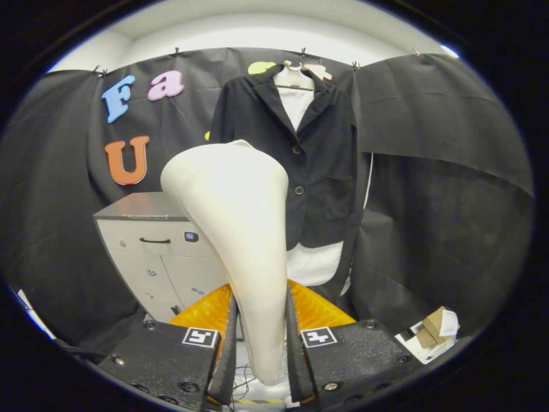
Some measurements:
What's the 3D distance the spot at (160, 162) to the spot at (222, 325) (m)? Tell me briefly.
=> The distance is about 0.896 m.
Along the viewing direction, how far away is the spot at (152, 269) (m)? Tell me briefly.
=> About 0.526 m from the camera.
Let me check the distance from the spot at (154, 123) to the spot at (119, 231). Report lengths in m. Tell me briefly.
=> roughly 0.592 m
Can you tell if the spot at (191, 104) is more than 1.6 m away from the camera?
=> No.
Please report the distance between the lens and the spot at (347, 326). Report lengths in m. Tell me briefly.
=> It's roughly 0.063 m from the lens.
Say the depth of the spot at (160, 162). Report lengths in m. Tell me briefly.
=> Close to 0.736 m.
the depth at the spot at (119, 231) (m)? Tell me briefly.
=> 0.444 m or so.
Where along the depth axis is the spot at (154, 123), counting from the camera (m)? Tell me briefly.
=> Approximately 0.649 m.
